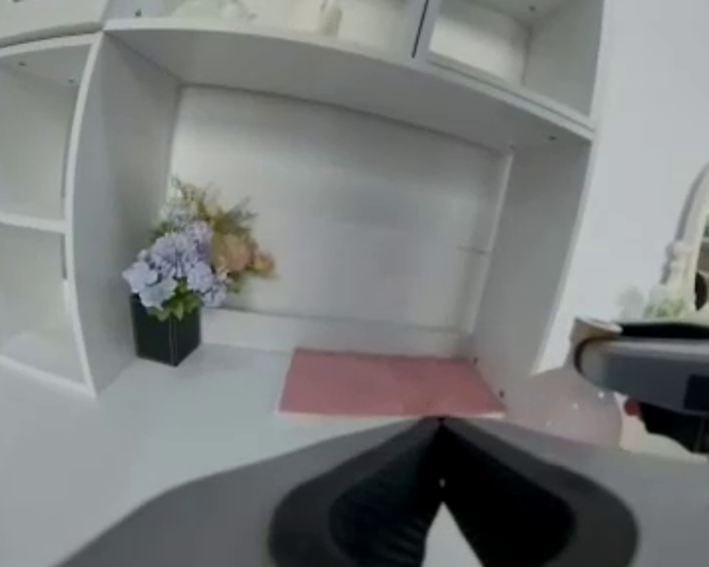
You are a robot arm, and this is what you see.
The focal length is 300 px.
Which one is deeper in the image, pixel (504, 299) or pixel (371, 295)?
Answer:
Pixel (371, 295) is the more distant one.
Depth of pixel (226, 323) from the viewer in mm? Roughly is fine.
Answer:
It's roughly 621mm from the lens.
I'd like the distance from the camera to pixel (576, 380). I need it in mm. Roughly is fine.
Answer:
138mm or so.
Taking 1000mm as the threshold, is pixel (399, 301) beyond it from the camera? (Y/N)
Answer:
N
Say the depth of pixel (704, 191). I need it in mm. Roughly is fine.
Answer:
Roughly 545mm.
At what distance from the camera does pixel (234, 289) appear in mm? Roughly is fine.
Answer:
Depth: 596mm.
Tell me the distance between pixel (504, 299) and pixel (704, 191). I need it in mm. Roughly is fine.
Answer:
It comes to 902mm.
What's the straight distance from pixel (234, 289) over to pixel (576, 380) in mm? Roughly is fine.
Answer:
It comes to 585mm.
